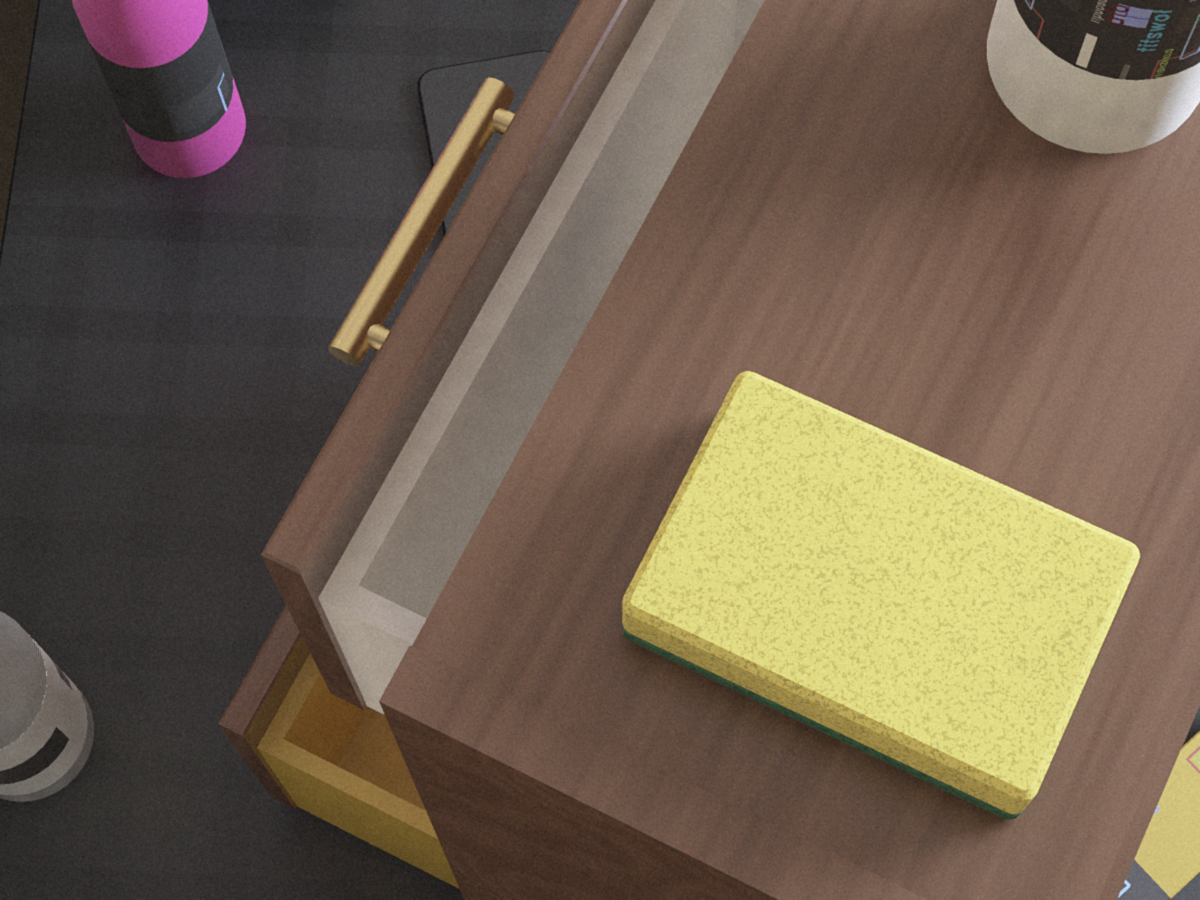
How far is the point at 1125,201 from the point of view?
24.23 inches

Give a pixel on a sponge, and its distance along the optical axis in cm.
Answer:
(879,594), 55.2 cm

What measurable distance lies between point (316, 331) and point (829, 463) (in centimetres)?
64.6

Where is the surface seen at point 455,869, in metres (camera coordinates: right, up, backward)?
(-0.049, -0.143, -0.791)

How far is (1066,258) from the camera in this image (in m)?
0.610

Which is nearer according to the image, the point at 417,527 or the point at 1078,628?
the point at 1078,628

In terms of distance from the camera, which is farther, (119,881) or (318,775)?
(119,881)

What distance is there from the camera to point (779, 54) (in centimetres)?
63.2

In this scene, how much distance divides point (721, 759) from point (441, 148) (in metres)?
0.685

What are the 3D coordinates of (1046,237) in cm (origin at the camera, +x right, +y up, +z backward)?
(11.8, 5.6, -61.2)

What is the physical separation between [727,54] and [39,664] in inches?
16.77

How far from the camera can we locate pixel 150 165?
120.6cm

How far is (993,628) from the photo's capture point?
0.549 meters

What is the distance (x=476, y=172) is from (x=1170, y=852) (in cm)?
48.0

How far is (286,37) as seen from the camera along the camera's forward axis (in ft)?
4.047

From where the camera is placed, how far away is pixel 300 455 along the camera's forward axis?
1.153 meters

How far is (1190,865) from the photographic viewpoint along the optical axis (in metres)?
1.039
